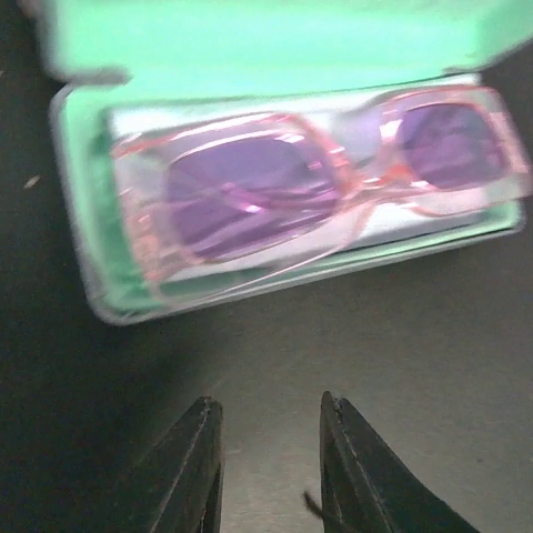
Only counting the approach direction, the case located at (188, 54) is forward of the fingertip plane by 6.3 centimetres.
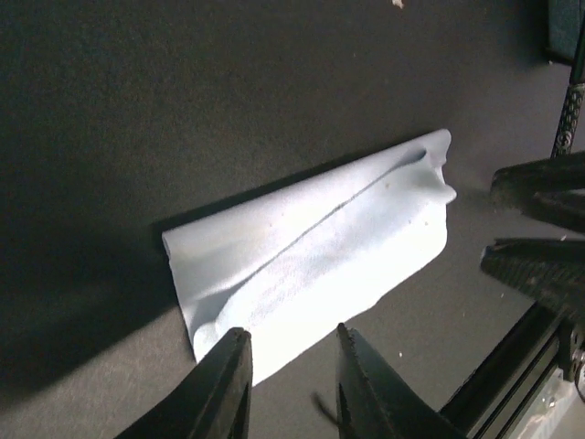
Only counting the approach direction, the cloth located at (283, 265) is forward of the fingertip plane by 3.9 centimetres.
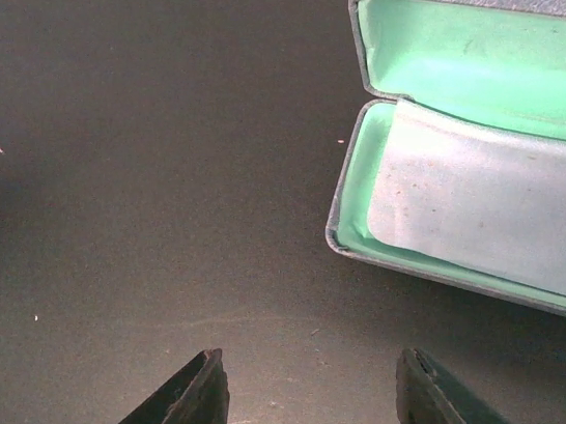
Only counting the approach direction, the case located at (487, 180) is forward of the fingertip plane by 8.6 centimetres.
